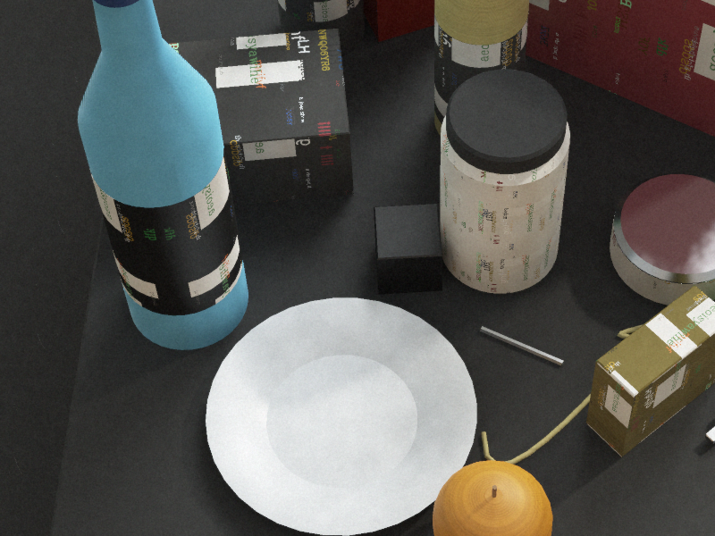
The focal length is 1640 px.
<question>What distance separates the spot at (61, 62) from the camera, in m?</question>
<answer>2.19 meters</answer>
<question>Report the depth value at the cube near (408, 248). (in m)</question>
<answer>1.01 meters</answer>
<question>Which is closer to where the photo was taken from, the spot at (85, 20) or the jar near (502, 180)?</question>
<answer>the jar near (502, 180)</answer>
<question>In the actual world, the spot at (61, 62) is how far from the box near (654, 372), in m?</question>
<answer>1.43 meters</answer>
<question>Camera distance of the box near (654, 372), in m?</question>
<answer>0.92 meters</answer>
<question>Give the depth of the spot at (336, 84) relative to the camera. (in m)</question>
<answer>1.06 meters</answer>
